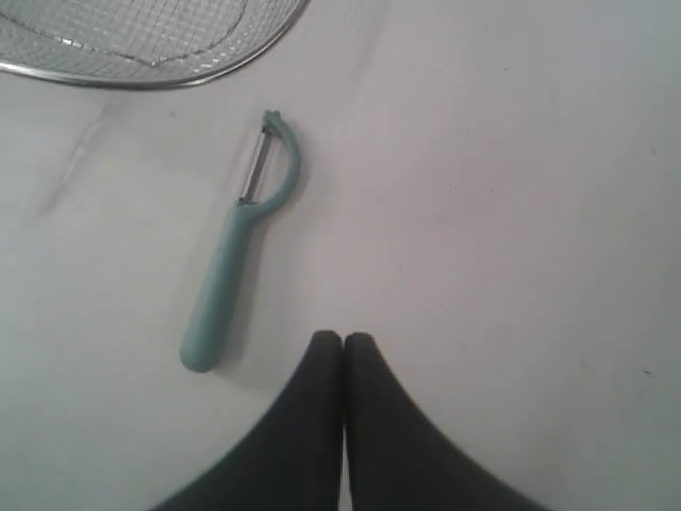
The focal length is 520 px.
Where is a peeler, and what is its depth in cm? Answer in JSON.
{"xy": [218, 293], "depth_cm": 30.0}
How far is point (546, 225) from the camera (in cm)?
34.2
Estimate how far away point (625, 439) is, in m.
0.33
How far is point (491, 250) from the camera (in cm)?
33.7
